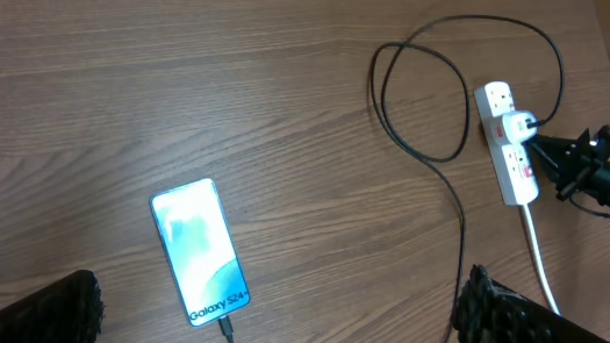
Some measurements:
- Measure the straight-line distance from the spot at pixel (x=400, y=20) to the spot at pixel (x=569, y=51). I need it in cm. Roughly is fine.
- 42cm
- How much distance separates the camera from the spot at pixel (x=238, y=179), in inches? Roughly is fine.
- 19in
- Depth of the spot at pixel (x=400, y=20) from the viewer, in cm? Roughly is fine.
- 61cm
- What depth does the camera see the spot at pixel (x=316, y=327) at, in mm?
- 495mm
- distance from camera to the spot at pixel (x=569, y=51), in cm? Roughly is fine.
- 78cm
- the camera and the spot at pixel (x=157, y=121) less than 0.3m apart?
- no
